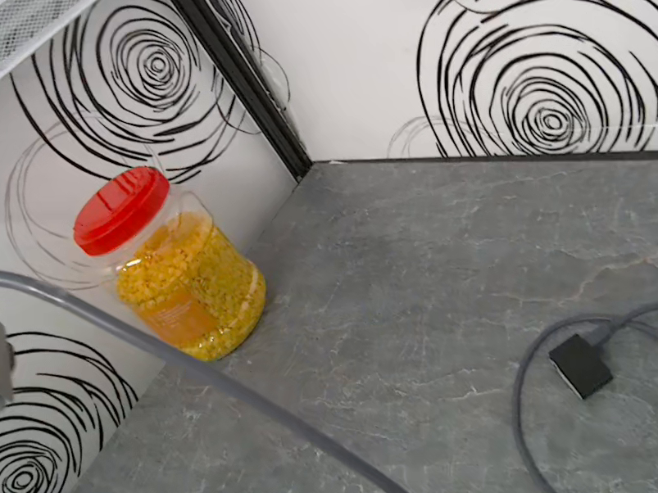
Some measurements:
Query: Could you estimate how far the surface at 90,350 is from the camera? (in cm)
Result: It's about 73 cm away.
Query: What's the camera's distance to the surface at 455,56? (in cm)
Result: Roughly 62 cm.
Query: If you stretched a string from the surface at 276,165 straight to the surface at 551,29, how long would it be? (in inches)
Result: Straight line: 19 in.
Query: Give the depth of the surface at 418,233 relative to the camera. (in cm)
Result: The depth is 62 cm.
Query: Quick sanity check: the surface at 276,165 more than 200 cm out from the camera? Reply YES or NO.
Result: NO
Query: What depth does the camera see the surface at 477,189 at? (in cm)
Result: Maybe 62 cm.
